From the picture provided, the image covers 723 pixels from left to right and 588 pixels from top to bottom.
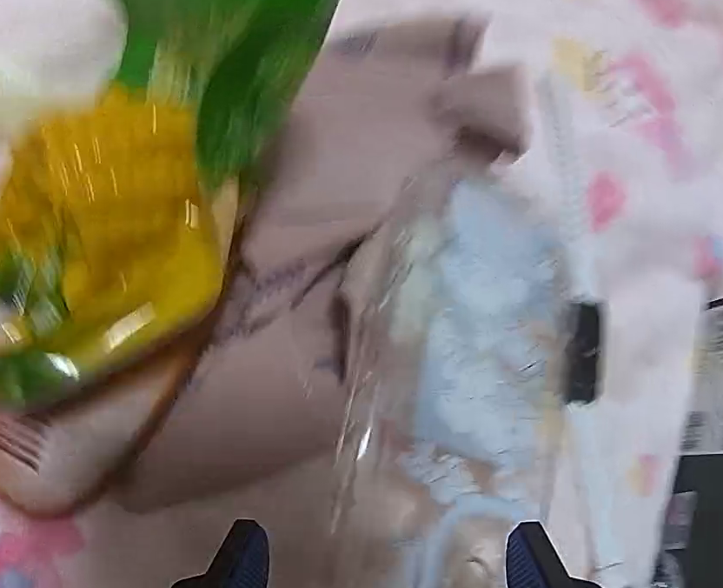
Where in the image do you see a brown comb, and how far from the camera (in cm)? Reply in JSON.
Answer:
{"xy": [63, 445], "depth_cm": 11.4}

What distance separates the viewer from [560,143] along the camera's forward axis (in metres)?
0.23

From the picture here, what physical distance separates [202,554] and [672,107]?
0.34 m

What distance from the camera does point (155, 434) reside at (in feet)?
0.41

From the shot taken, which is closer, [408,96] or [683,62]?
[408,96]

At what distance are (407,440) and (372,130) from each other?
107 millimetres

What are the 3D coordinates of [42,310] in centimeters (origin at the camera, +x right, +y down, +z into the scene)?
(-7.5, 0.1, 11.0)

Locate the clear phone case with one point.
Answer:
(475, 369)

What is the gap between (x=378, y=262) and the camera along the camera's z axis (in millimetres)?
156

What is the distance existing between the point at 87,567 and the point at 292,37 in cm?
13.8

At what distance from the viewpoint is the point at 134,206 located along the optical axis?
0.376ft

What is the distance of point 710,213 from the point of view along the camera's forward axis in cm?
27.1

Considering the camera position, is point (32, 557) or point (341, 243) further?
point (341, 243)

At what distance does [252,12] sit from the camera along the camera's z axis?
109 millimetres

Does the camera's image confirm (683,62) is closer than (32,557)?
No

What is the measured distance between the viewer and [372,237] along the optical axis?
163mm

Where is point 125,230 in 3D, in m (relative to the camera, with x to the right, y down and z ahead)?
(-0.053, -0.016, 0.114)

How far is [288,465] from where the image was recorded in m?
0.14

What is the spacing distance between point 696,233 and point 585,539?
0.19m
